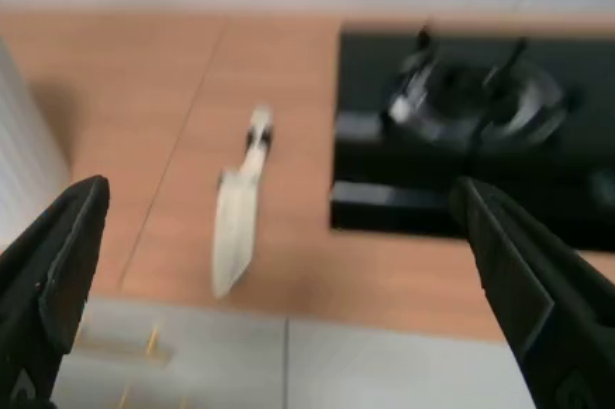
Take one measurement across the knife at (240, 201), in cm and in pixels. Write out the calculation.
Physical span ≈ 4.3 cm
Endpoints: (217, 198), (256, 204)
Span in the image = √((256 - 217)² + (204 - 198)²) = 39 px
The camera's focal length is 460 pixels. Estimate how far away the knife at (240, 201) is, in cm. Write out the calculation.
Depth = focal length · physical span / span in the image = 460 · 4.3 / 39 = 50.7 cm
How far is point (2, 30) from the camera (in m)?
0.832
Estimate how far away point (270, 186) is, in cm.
53.3
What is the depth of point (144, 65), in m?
0.718
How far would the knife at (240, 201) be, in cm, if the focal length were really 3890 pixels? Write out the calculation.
Depth = focal length · physical span / span in the image = 3890 · 4.3 / 39 = 428.9 cm
